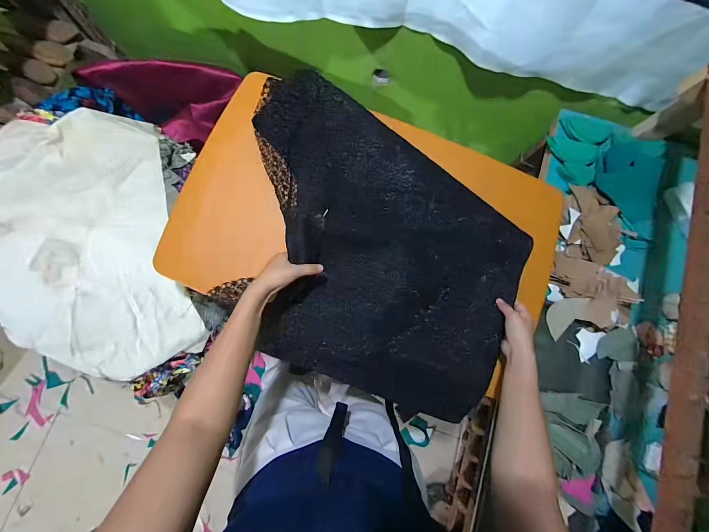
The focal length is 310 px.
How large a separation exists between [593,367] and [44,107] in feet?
4.88

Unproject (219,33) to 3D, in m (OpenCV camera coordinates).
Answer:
(-0.486, -0.835, 1.095)

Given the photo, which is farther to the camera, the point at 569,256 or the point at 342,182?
the point at 569,256

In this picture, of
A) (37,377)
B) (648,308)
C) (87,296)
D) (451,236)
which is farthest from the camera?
(37,377)

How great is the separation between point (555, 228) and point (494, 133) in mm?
549

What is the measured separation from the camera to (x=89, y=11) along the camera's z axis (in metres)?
1.07

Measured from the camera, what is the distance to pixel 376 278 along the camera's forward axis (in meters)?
0.58

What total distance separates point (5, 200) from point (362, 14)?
0.92 metres

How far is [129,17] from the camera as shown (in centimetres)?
108.7

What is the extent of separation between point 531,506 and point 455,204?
0.47 metres

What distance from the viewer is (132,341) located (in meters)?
0.72

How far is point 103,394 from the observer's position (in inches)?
49.12

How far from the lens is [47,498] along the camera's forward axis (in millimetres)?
1174

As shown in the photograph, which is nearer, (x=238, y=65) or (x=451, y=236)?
(x=451, y=236)

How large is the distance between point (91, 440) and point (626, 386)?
71.60 inches

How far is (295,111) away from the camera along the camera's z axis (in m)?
0.63

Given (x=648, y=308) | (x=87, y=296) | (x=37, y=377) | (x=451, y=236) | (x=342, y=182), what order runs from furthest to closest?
(x=37, y=377)
(x=648, y=308)
(x=87, y=296)
(x=451, y=236)
(x=342, y=182)

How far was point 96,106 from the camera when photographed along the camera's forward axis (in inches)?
35.42

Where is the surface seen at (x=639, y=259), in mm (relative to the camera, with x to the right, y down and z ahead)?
(691, -16, 741)

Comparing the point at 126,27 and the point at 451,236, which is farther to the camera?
the point at 126,27

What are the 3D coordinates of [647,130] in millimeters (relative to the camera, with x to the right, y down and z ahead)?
(732, -338, 763)

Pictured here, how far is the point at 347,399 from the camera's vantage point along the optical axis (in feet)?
2.93

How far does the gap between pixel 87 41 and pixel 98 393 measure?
1390 mm
